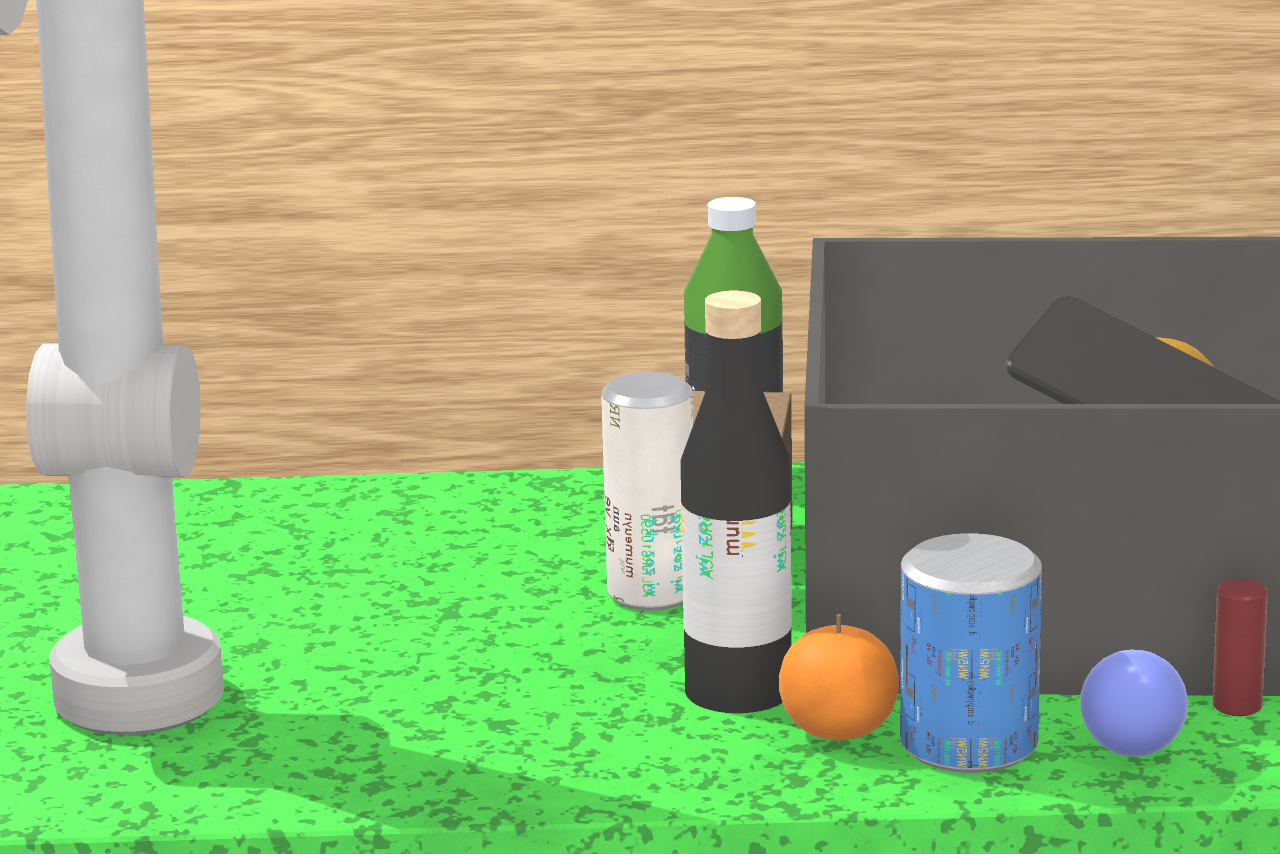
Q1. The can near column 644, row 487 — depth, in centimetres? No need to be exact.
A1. Around 196 centimeters.

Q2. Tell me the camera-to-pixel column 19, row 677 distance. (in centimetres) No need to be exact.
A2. Around 193 centimeters.

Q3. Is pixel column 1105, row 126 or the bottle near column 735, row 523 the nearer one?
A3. The bottle near column 735, row 523.

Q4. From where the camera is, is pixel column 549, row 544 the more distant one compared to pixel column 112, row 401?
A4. Yes.

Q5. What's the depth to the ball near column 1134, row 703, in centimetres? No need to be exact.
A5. Around 177 centimeters.

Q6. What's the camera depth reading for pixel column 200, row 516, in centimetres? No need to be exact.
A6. Around 215 centimeters.

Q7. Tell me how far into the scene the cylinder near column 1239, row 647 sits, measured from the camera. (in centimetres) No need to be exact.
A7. Around 183 centimeters.

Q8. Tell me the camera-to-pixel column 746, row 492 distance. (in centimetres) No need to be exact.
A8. Around 182 centimeters.

